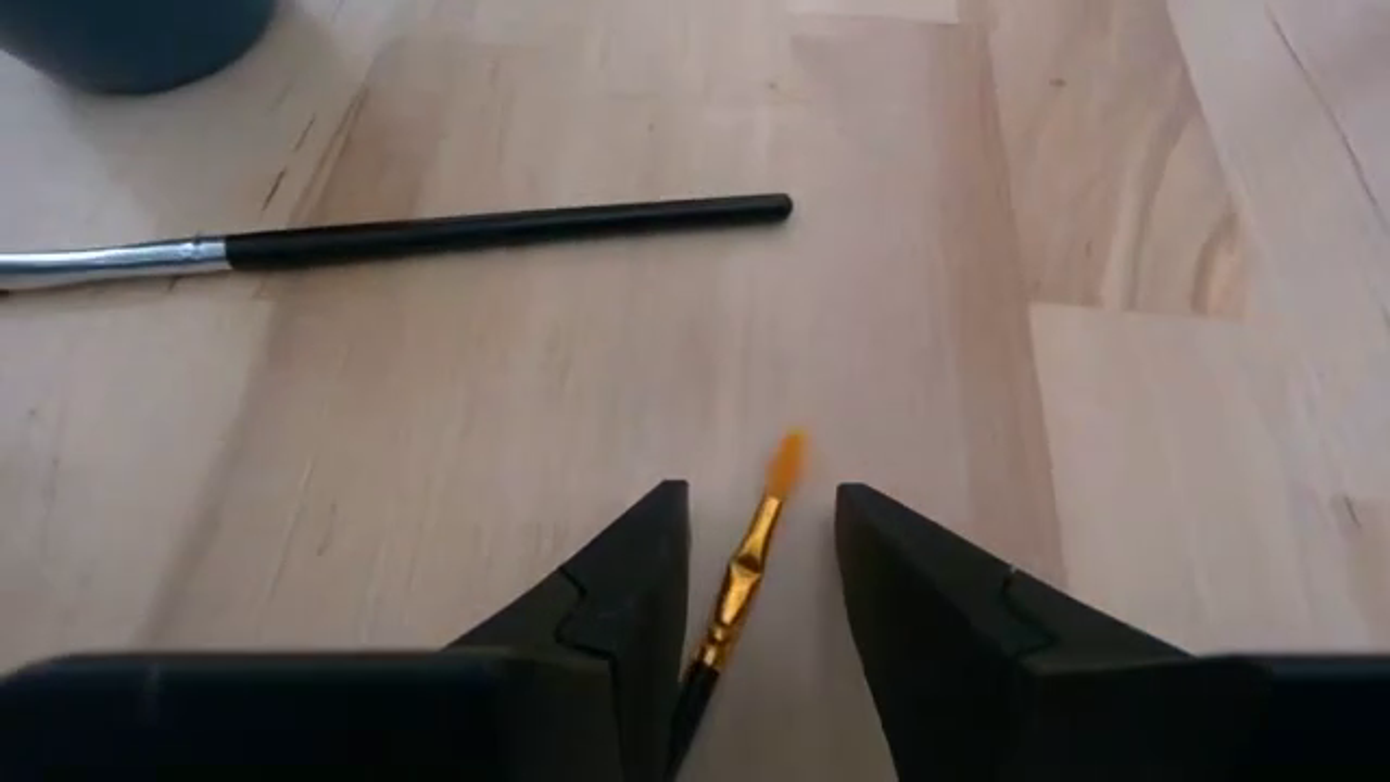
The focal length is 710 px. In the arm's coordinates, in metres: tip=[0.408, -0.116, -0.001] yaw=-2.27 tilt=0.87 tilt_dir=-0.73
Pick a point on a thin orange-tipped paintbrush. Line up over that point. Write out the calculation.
Thin orange-tipped paintbrush: pixel (746, 559)
Going straight down, the gripper lands at: (762, 528)
Offset right in the image ≈ -0.003 m
Offset up in the image ≈ -0.005 m
Image right, in the arm's axes = (cos(yaw), sin(yaw)) = (cos(-2.27), sin(-2.27)) = (-0.644, -0.765)
Image up, in the arm's axes = (-sin(yaw), cos(yaw)) = (0.765, -0.644)
Move = offset right * image right + offset up * image up = -0.003 * (-0.644, -0.765) + (-0.005) * (0.765, -0.644) = (-0.002, 0.006) m
Goal = tip + move = (0.408, -0.116) + (-0.002, 0.006) = (0.406, -0.110) m
Distance to move = sqrt((-0.002)^2 + 0.006^2) = 0.006 m
Lined up to begin with (within 0.02 m)? 0.006 < 0.02, so yes
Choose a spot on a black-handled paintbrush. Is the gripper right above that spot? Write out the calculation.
Black-handled paintbrush: pixel (500, 224)
Going straight down, the gripper lands at: (762, 528)
Offset right in the image ≈ -0.049 m
Offset up in the image ≈ 0.058 m
Image right, in the arm's axes = (cos(yaw), sin(yaw)) = (cos(-2.27), sin(-2.27)) = (-0.644, -0.765)
Image up, in the arm's axes = (-sin(yaw), cos(yaw)) = (0.765, -0.644)
Move = offset right * image right + offset up * image up = -0.049 * (-0.644, -0.765) + 0.058 * (0.765, -0.644) = (0.076, 0.000) m
Goal = tip + move = (0.408, -0.116) + (0.076, 0.000) = (0.484, -0.116) m
Distance to move = sqrt(0.076^2 + 0.000^2) = 0.076 m
Lined up (within 0.02 m)? 0.076 >= 0.02, so no
